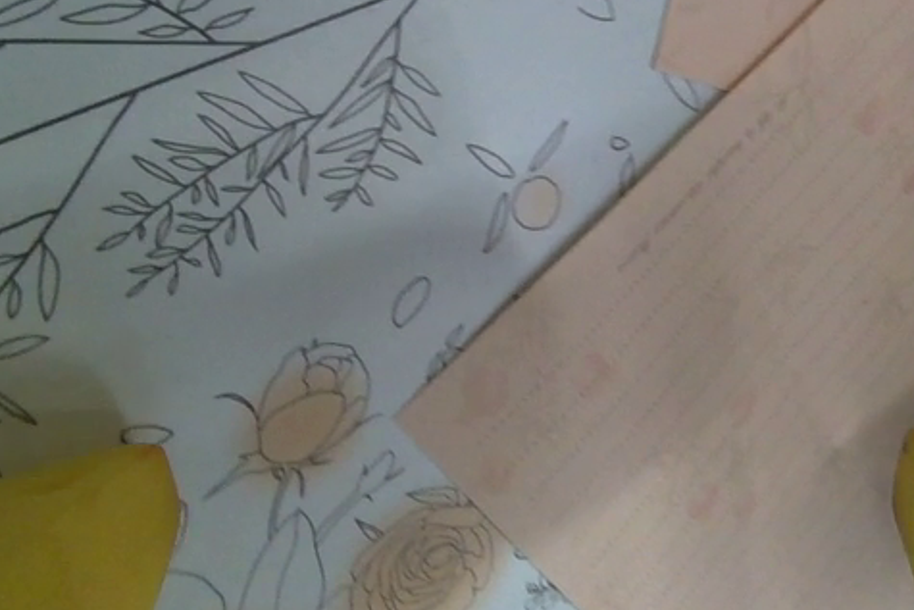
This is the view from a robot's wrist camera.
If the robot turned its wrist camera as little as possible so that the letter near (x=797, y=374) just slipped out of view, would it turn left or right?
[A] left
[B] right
A
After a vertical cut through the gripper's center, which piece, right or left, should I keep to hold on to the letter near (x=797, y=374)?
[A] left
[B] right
B
